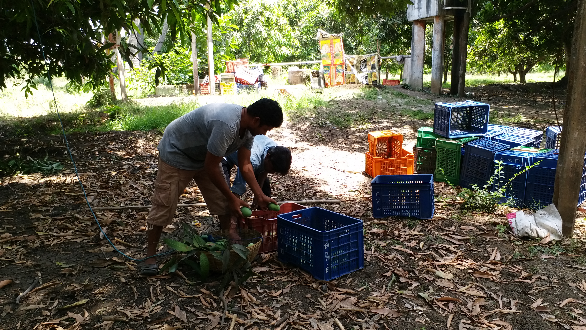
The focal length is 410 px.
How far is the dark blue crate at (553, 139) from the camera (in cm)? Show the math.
Opposite edges: (553, 126), (553, 149)
Actual span ≈ 34.1 cm
Span in pixels = 149 - 126 = 23 px
Distance = focal length · actual span / span in pixels = 410 · 34.1 / 23 = 607.9 cm
